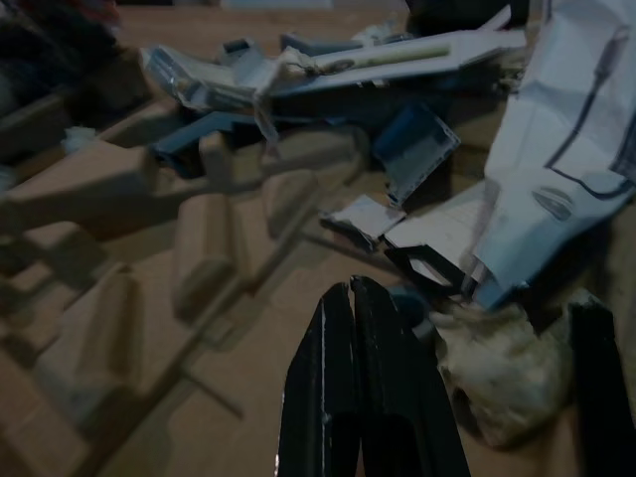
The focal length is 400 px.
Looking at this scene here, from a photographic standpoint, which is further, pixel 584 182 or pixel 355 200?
pixel 355 200

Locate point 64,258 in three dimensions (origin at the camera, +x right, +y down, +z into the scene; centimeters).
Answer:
(-14.3, 1.6, 22.5)

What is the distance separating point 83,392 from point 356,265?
0.439 feet

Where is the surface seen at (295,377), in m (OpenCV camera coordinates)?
(-0.004, 0.027, 0.074)

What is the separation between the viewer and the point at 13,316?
221 mm

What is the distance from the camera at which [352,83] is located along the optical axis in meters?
0.268

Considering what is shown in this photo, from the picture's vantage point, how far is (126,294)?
201mm

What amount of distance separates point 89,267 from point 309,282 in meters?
0.131

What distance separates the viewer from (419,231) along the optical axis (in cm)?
20.2

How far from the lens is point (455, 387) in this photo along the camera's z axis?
0.454ft

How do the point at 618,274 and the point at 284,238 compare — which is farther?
the point at 284,238

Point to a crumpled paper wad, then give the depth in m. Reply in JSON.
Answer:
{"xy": [487, 368], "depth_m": 0.124}

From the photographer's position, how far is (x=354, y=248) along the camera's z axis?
0.722 feet

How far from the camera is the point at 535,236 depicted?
129mm

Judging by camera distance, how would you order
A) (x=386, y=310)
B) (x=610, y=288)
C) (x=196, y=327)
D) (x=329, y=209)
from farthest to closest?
(x=329, y=209) → (x=196, y=327) → (x=610, y=288) → (x=386, y=310)

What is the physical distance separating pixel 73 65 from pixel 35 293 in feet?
0.871

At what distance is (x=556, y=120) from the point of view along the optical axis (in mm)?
184

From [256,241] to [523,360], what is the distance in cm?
14.5
